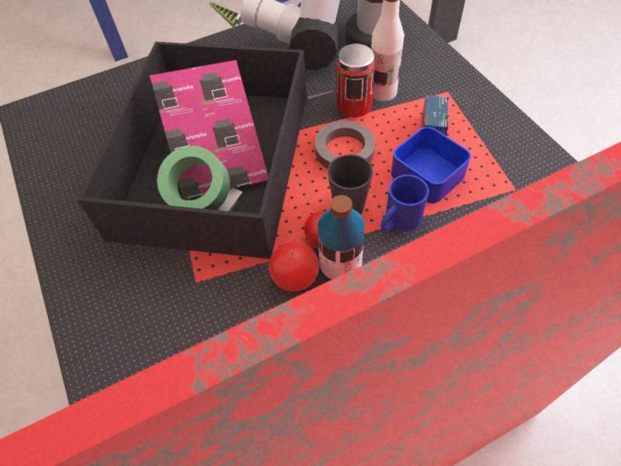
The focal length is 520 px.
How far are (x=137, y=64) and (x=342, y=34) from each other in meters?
0.479

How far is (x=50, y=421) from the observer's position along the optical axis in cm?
20.7

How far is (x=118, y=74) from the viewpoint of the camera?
1.165 meters

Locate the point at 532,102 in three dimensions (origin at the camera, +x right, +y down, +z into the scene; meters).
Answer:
(0.975, -0.570, 2.260)

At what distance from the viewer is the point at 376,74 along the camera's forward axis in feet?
3.378

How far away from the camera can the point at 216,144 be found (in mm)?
941

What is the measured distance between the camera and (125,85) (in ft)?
3.746

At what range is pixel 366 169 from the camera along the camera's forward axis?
2.851ft

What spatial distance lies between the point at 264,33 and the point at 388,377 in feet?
3.490

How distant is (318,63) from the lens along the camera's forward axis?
42.85 inches

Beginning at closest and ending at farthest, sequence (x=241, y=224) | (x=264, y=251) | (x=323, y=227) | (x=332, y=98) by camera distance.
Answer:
(x=323, y=227)
(x=241, y=224)
(x=264, y=251)
(x=332, y=98)

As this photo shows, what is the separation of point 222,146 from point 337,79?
26.1 cm

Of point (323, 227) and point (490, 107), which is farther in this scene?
point (490, 107)

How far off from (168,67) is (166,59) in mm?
21

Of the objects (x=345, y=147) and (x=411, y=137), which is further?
(x=345, y=147)

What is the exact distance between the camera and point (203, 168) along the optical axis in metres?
0.931

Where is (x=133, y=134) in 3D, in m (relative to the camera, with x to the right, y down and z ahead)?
(-0.330, -0.183, 0.964)
